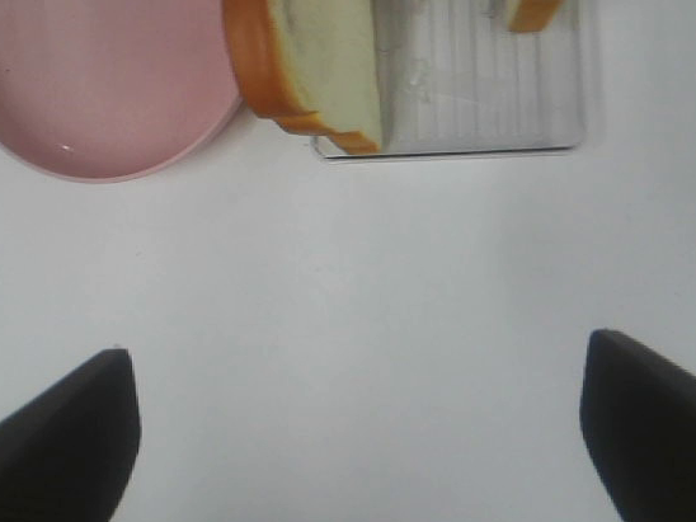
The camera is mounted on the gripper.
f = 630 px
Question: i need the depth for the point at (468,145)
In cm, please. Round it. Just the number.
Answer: 35

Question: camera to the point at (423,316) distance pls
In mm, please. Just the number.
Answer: 358

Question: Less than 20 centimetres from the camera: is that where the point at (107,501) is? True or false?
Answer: true

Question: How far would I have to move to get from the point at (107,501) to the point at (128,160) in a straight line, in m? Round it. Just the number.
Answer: 0.30

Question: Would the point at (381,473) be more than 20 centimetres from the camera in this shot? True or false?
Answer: true

